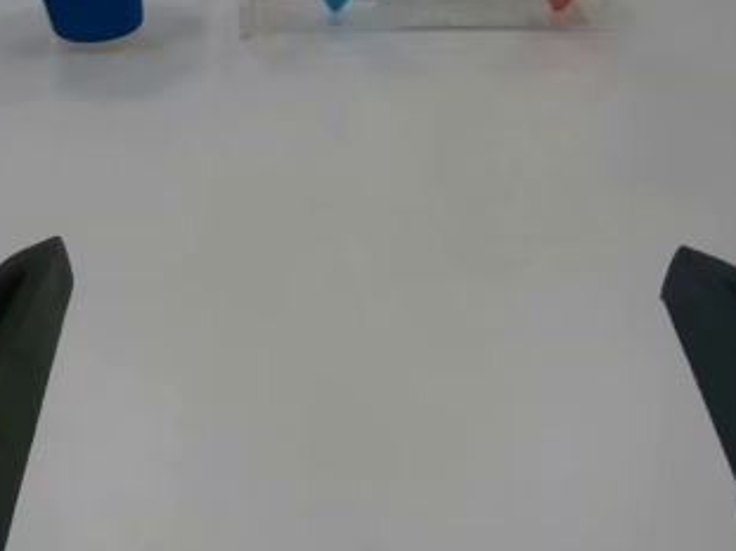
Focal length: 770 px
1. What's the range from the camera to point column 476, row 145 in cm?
41.3
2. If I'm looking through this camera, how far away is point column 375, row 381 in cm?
29.0
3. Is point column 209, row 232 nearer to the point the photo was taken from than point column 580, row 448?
No
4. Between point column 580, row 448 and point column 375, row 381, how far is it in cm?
7.6
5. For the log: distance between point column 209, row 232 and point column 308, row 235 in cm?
4.6
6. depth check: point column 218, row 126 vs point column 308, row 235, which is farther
point column 218, row 126
